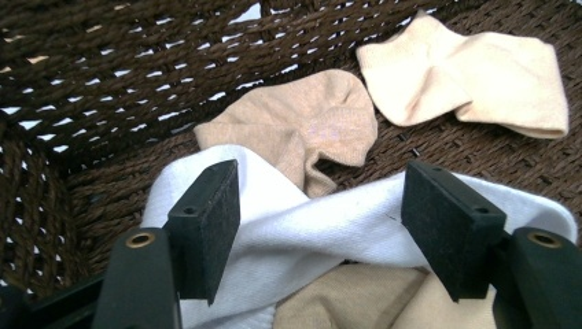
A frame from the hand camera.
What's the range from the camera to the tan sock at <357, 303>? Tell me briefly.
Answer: Roughly 12.9 cm from the viewpoint.
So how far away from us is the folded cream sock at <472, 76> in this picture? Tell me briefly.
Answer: I'd say 18.1 cm.
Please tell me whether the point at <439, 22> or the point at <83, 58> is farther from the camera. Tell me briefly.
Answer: The point at <439, 22> is deeper.
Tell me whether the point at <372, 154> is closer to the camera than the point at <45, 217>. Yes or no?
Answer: no
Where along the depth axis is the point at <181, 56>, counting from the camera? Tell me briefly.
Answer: Maybe 15.1 cm.
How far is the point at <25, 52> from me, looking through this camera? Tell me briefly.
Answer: 11.8 cm.
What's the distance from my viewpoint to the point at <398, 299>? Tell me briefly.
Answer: It's 13.0 cm away.
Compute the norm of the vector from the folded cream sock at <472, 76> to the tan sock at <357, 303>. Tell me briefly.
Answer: Close to 15.1 cm.
